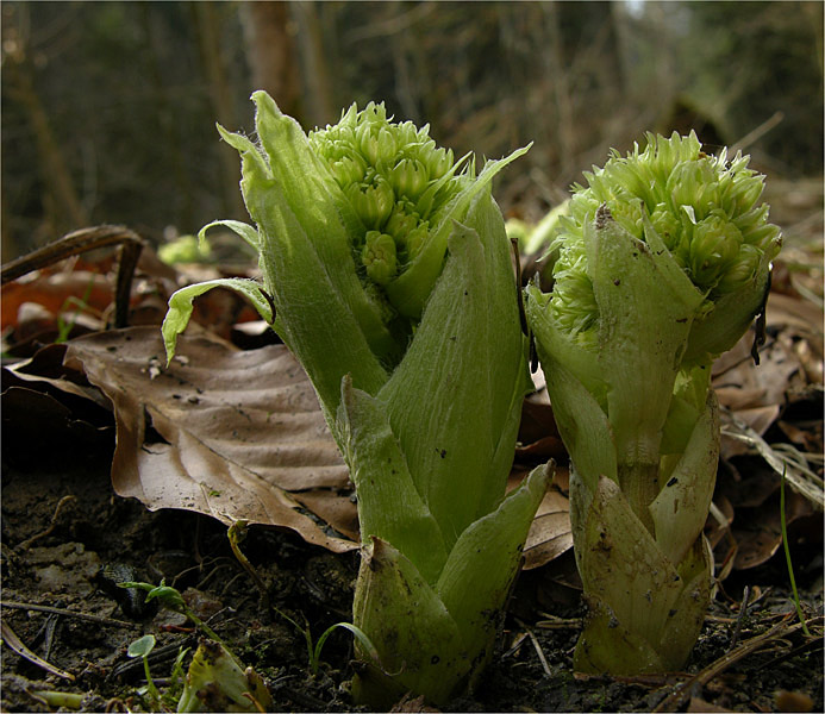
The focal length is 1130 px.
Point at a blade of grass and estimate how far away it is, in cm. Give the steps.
Position in the image: (788, 556)
Endpoints: (782, 469), (806, 634)
Span in pixels = √((806 − 782)² + (634 − 469)²) = 167 px
Actual span ≈ 3.2 cm
Depth = focal length × actual span ÷ span in pixels = 1130 × 3.2 ÷ 167 = 21.7 cm
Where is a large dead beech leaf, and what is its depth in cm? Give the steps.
Position in the image: (220, 432)
Endpoints: (70, 344), (356, 515)
Span in pixels = √((356 − 70)² + (515 − 344)²) = 333 px
Actual span ≈ 8.0 cm
Depth = focal length × actual span ÷ span in pixels = 1130 × 8.0 ÷ 333 = 27.1 cm
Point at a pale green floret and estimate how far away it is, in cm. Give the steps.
Position in the image: (676, 217)
Endpoints: (550, 250), (760, 195)
Span in pixels = √((760 − 550)² + (250 − 195)²) = 217 px
Actual span ≈ 3.8 cm
Depth = focal length × actual span ÷ span in pixels = 1130 × 3.8 ÷ 217 = 19.8 cm
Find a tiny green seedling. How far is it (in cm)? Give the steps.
Position in the image: (173, 603)
Endpoints: (118, 583), (223, 640)
Span in pixels = √((223 − 118)² + (640 − 583)²) = 119 px
Actual span ≈ 2.3 cm
Depth = focal length × actual span ÷ span in pixels = 1130 × 2.3 ÷ 119 = 21.8 cm
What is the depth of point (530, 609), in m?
0.25
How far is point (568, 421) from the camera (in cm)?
20.8
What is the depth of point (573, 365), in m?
0.21
